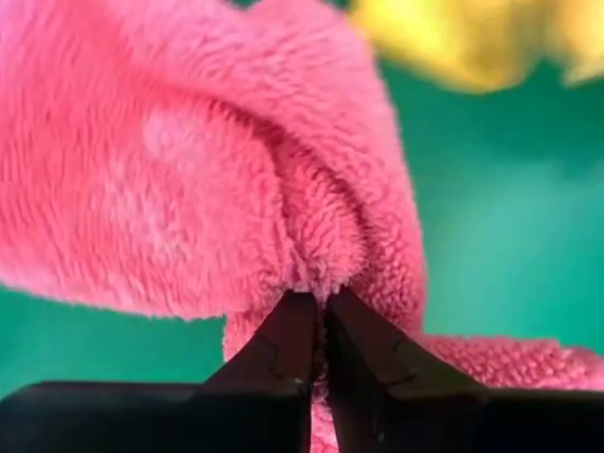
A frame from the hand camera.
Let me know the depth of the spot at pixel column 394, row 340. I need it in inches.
About 2.9 in

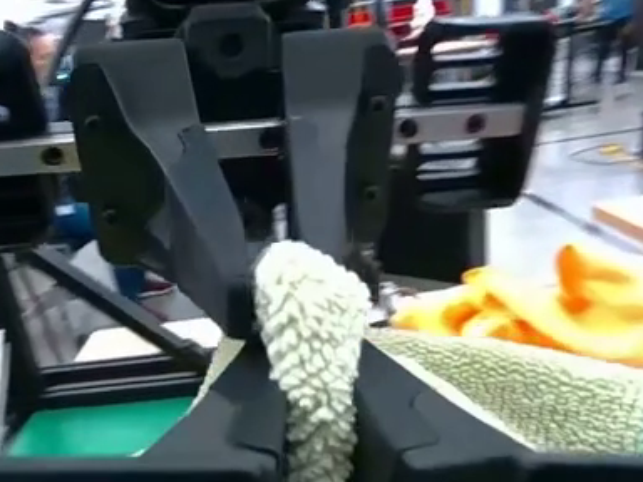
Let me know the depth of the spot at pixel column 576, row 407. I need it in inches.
About 4.8 in

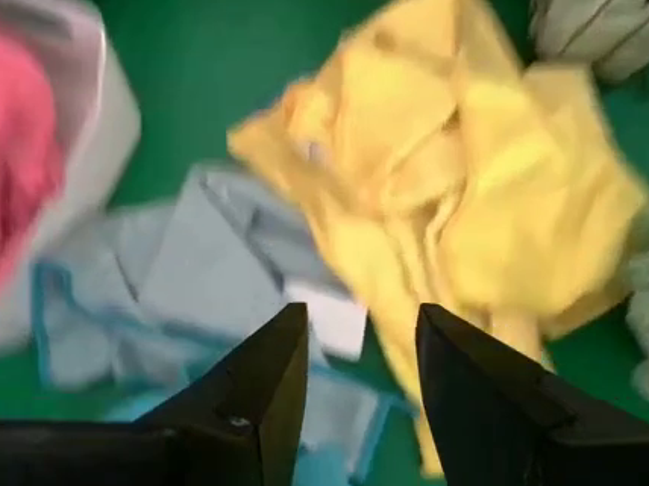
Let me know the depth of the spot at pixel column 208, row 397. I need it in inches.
About 2.5 in

